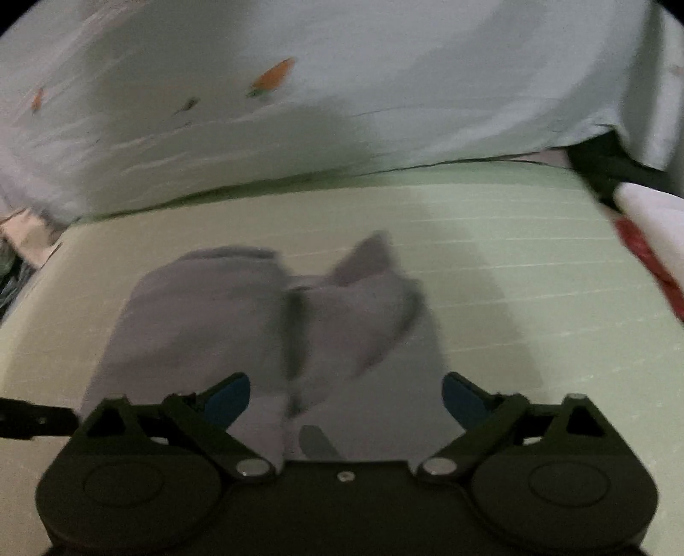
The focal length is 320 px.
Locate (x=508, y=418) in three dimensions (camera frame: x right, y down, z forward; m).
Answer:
(0.040, 0.031, 0.070)

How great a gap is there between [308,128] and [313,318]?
0.876 ft

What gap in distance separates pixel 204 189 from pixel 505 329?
17.31 inches

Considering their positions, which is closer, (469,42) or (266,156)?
(469,42)

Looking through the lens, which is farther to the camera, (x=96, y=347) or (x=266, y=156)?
(x=266, y=156)

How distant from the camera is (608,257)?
291 mm

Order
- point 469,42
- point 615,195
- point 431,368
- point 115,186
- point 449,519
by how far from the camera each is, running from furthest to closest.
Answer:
point 115,186 > point 615,195 > point 469,42 > point 431,368 > point 449,519

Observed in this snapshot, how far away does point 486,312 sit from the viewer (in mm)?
247

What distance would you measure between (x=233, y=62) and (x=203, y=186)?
19.7 cm

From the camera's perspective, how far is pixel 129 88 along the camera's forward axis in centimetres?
28.4

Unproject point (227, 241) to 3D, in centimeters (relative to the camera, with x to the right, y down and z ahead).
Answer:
(-14.6, -6.5, 35.5)

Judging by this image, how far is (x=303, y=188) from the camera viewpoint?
436mm

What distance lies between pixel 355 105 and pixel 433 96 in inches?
4.08

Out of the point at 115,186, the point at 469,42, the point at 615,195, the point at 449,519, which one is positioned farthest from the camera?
the point at 115,186

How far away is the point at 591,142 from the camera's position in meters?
0.402

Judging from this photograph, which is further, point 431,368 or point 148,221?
point 148,221

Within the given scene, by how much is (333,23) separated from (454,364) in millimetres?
366

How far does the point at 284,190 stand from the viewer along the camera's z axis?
1.435 feet

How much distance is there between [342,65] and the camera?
0.987 feet

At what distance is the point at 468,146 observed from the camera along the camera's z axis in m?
0.421

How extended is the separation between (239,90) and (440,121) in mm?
268

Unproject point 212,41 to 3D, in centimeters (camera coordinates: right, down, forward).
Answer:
(-16.1, -29.7, 25.5)

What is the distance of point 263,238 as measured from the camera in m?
0.355
